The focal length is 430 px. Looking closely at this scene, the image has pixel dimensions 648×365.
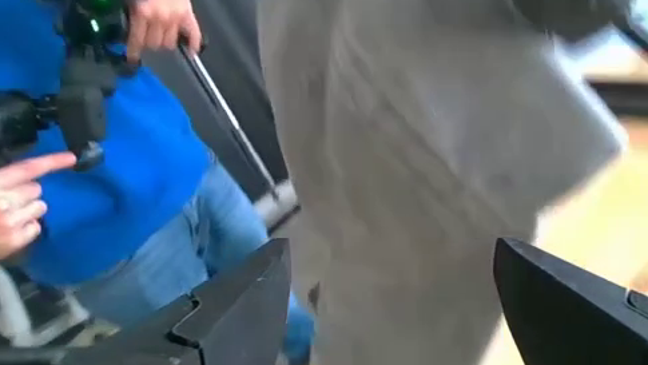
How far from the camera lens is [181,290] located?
0.872 m

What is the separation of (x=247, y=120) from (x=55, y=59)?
169.4 centimetres

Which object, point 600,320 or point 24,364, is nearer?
point 24,364

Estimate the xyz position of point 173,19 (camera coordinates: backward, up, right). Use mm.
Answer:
(-624, 230, -212)

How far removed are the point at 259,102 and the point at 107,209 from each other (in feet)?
5.452

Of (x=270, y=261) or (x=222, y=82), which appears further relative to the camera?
(x=222, y=82)

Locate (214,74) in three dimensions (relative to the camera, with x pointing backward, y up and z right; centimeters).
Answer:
(-219.5, 54.0, -54.0)

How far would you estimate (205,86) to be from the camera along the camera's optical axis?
2.167 m

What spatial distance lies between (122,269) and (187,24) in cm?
43.9

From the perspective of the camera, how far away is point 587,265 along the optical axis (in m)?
0.408

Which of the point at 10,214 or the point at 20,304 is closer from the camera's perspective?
the point at 10,214

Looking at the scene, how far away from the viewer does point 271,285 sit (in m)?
0.089

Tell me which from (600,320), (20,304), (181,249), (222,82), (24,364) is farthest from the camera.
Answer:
(222,82)

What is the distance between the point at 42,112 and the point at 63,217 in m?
0.243

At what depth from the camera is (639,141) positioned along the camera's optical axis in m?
0.513

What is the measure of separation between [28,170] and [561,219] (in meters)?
0.594

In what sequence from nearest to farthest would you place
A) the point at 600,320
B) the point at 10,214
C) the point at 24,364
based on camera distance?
1. the point at 24,364
2. the point at 600,320
3. the point at 10,214

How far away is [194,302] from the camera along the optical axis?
71 mm

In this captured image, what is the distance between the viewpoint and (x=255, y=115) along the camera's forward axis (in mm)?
2335

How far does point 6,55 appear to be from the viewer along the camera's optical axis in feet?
2.043

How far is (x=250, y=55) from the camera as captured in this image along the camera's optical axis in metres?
2.230

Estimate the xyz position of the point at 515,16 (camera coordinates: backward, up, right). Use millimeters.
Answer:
(-116, 46, 53)

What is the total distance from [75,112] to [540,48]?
514 millimetres
